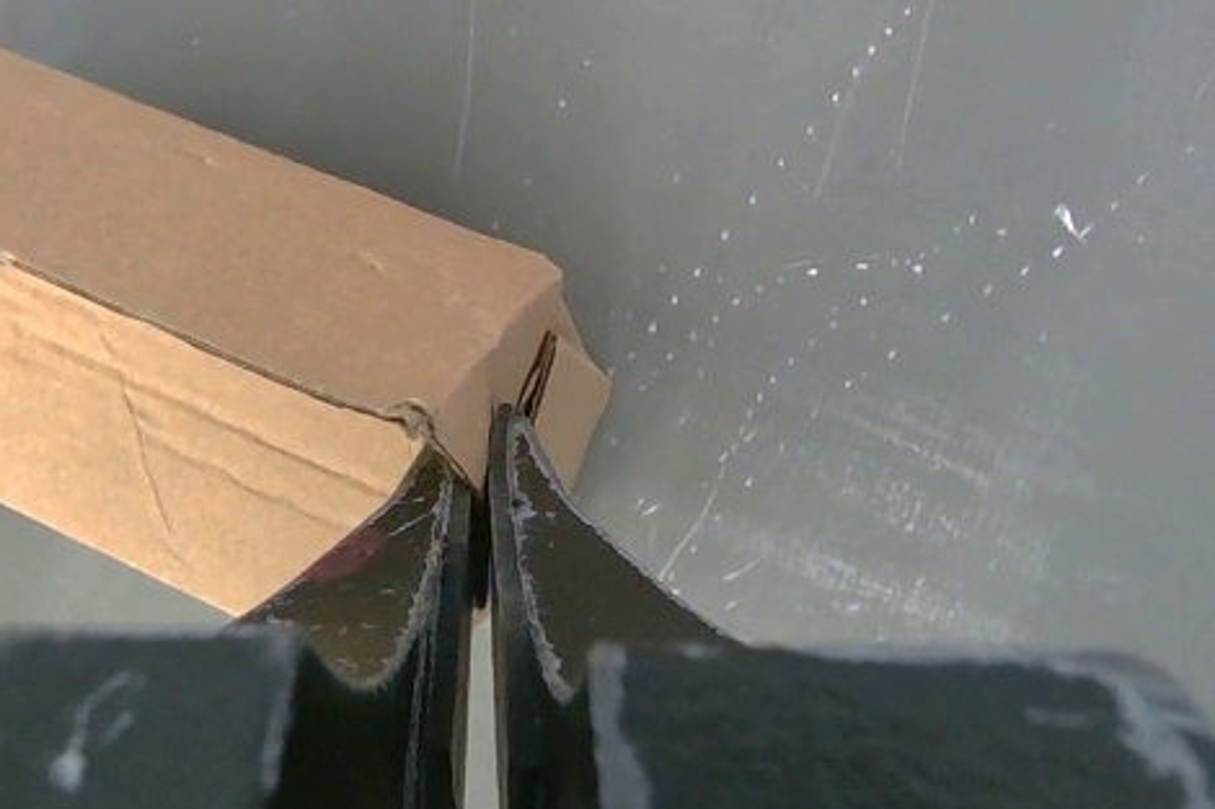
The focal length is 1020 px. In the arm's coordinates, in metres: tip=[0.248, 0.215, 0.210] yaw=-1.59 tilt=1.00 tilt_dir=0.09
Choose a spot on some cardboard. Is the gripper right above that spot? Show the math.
Cardboard: pixel (177, 342)
Going straight down, the gripper lands at: (587, 427)
Gap right in the image ≈ -0.050 m
Gap up in the image ≈ 0.014 m
Image right, in the arm's axes = (cos(yaw), sin(yaw)) = (cos(-1.59), sin(-1.59)) = (-0.019, -1.000)
Image up, in the arm's axes = (-sin(yaw), cos(yaw)) = (1.000, -0.019)
Move = gap right * image right + gap up * image up = -0.050 * (-0.019, -1.000) + 0.014 * (1.000, -0.019) = (0.015, 0.050) m
Goal = tip + move = (0.248, 0.215) + (0.015, 0.050) = (0.263, 0.265) m
Distance to move = sqrt(0.015^2 + 0.050^2) = 0.052 m
Lined up (within 0.02 m)? 0.052 >= 0.02, so no
